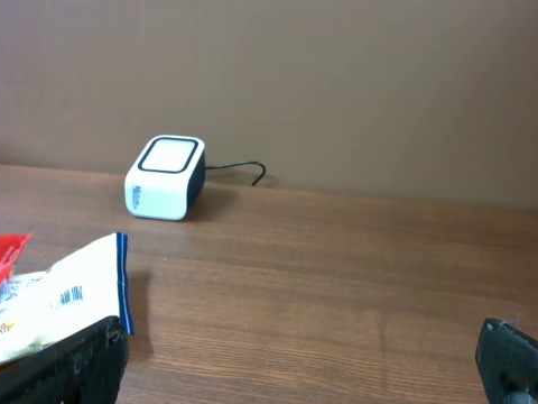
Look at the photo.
### Find the true width of the white barcode scanner.
107 millimeters

